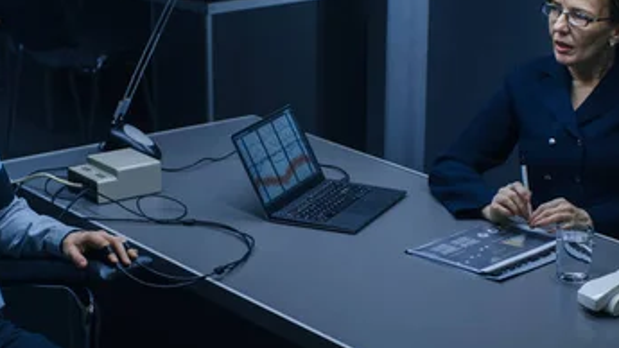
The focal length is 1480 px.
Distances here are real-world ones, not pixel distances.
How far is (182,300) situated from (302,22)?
205 cm

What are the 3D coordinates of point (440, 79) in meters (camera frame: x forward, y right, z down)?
(5.25, 0.46, -0.33)

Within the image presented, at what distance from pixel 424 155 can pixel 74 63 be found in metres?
1.29

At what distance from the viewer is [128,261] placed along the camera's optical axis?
2749 mm

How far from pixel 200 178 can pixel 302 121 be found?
2.06 meters

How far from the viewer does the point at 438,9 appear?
520cm

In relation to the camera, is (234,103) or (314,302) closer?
(314,302)

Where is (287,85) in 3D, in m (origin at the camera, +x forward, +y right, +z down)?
(5.27, -0.08, -0.32)

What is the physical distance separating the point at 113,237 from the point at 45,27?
2.35 metres

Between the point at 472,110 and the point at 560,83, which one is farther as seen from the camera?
the point at 472,110

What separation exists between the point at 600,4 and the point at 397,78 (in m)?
2.11

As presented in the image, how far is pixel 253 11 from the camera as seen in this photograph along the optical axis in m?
5.09

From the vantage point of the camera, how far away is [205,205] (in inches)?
122

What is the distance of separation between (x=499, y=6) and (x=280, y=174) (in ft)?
7.00

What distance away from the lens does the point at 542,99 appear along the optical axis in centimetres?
329

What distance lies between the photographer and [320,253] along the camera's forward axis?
282 cm

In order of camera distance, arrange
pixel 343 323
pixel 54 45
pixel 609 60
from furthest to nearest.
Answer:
pixel 54 45 → pixel 609 60 → pixel 343 323

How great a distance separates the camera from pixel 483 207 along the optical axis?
3.01 m

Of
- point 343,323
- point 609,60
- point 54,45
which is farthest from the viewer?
point 54,45

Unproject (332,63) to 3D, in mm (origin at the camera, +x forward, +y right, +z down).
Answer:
(5335, 84, -398)

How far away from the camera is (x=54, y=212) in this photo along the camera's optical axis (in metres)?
3.07

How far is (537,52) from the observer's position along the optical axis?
4964 millimetres
